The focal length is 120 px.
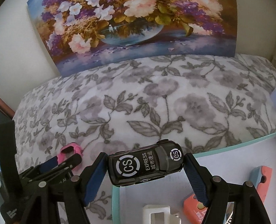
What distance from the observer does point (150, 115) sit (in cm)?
21.1

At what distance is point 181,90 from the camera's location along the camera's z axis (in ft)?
0.726

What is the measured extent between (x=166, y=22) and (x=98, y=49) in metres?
0.201

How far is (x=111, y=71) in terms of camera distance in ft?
1.043

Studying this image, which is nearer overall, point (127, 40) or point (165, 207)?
point (165, 207)

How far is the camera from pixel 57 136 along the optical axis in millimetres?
249

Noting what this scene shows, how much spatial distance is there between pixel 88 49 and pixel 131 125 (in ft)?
0.898

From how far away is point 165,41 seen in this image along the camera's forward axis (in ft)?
0.881

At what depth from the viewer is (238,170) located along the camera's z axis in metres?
0.118

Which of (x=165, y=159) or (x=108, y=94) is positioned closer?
(x=165, y=159)

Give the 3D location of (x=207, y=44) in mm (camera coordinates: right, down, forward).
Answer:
(174, -178, 242)

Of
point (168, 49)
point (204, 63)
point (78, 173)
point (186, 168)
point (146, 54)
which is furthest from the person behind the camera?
point (146, 54)

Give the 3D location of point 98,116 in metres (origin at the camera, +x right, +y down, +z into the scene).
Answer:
(-0.080, 0.008, 0.241)

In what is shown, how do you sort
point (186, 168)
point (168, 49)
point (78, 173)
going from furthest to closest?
1. point (168, 49)
2. point (78, 173)
3. point (186, 168)

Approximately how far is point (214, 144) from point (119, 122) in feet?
0.536

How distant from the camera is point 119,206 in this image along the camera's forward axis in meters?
0.125

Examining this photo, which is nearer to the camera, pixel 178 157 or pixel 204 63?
pixel 178 157

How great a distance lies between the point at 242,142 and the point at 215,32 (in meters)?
0.259

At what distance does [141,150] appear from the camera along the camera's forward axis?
0.095 m

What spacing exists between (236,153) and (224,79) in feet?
0.522

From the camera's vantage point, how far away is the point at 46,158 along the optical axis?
0.742ft

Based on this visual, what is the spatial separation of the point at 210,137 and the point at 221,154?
32 mm

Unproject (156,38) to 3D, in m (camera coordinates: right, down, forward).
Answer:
(0.042, -0.186, 0.268)
